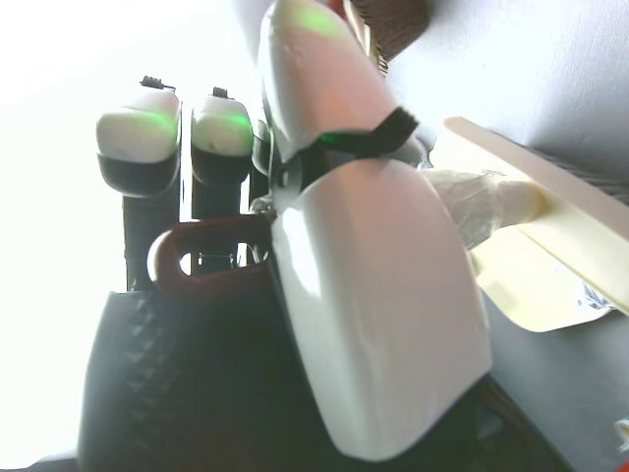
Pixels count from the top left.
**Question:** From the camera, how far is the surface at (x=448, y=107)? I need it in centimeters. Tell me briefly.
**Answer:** Depth: 26.3 cm.

